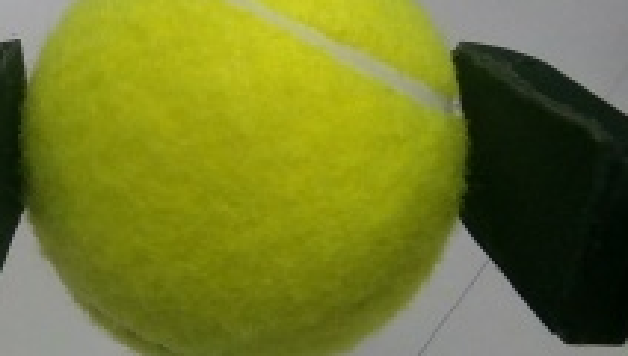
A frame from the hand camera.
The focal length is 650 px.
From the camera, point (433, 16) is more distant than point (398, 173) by 0.253 m.
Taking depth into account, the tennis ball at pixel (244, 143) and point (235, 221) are 0.008 m apart.
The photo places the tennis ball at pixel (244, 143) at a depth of 0.065 m.
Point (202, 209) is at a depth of 0.066 m.
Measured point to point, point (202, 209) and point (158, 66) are 0.015 m apart.
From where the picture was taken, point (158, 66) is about 0.064 m away.
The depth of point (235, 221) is 0.066 m.
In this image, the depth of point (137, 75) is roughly 0.064 m.
